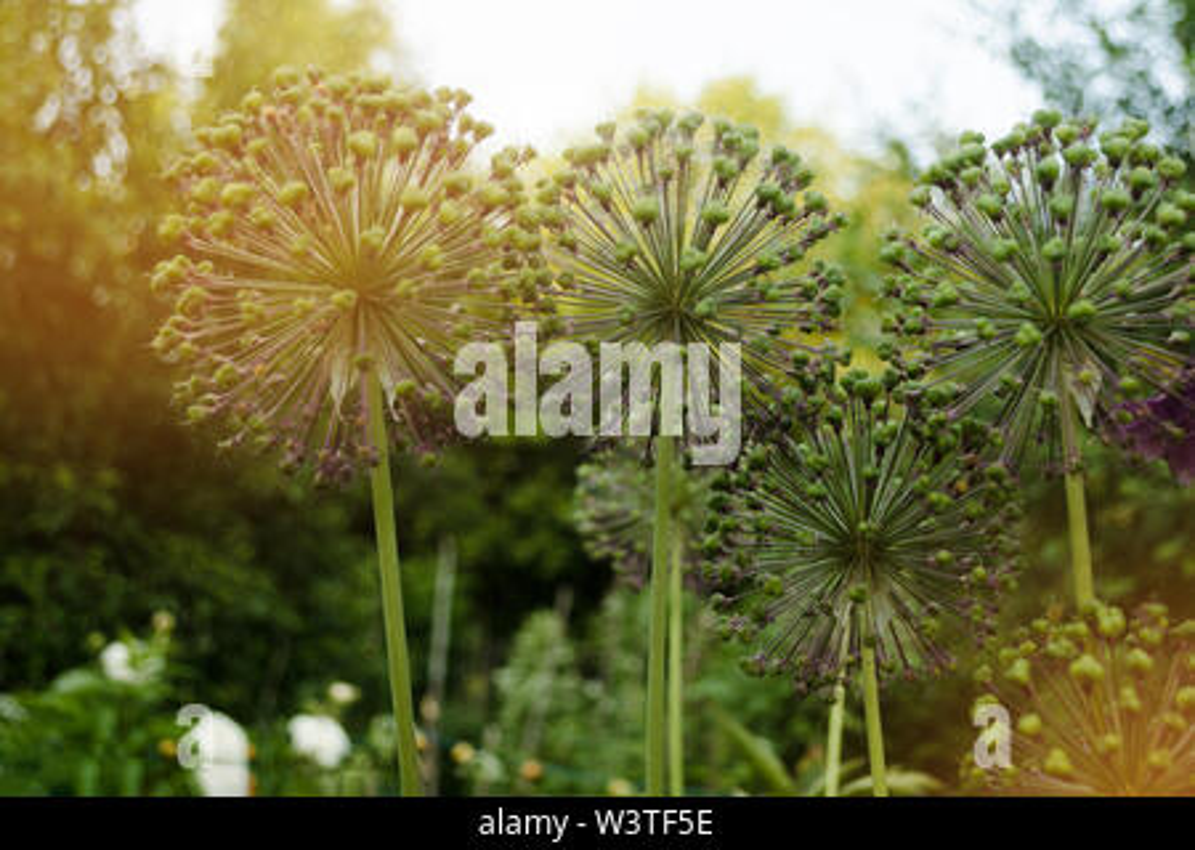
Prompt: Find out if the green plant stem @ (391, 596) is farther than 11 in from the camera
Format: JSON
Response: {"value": true}

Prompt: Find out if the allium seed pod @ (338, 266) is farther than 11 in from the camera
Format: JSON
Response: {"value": true}

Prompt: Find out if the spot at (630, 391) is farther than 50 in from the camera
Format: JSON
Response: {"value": false}

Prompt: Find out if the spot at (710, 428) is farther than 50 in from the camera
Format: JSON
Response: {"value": false}

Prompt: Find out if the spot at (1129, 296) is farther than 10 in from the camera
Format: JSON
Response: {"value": true}

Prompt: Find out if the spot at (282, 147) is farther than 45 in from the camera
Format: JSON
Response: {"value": false}

